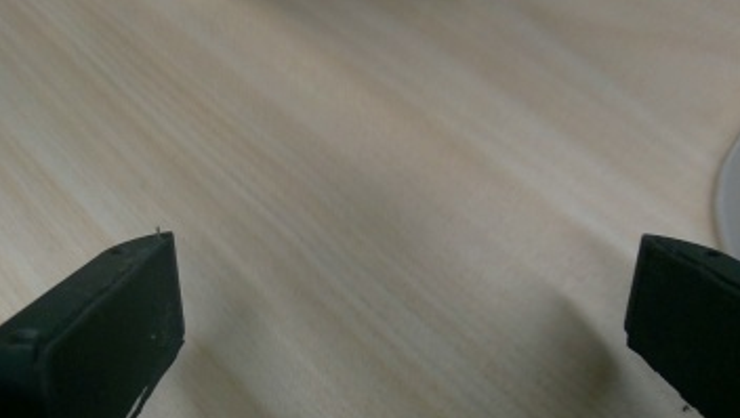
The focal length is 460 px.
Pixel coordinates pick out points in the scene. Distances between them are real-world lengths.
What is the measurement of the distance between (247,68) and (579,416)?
0.409 feet

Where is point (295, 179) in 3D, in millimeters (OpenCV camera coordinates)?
(-20, -8, 120)

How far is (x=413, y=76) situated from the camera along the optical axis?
0.442 ft

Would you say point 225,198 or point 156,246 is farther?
point 225,198

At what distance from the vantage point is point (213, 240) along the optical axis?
0.113 metres

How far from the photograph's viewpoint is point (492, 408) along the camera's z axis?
97mm

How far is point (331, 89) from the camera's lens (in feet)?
0.435

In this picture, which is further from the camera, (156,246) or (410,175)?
(410,175)

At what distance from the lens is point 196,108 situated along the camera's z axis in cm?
13.0

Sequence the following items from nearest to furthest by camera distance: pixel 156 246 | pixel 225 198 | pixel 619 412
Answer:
pixel 156 246 < pixel 619 412 < pixel 225 198

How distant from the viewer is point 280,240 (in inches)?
4.44

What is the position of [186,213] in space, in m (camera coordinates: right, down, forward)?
(-0.047, 0.001, 0.116)

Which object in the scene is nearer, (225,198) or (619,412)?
(619,412)

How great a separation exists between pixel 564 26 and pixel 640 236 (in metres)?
0.070

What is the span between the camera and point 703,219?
4.56 inches

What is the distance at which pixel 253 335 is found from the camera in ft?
0.338

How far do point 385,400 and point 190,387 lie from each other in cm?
4.3

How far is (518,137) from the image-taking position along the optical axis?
12.6 centimetres

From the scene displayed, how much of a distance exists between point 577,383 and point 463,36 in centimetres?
10.2

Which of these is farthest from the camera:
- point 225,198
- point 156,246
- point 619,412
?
point 225,198

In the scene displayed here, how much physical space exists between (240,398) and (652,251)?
0.084 metres

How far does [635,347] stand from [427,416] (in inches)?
1.68

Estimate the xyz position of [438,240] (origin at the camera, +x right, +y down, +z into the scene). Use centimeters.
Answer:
(1.7, 0.8, 11.3)
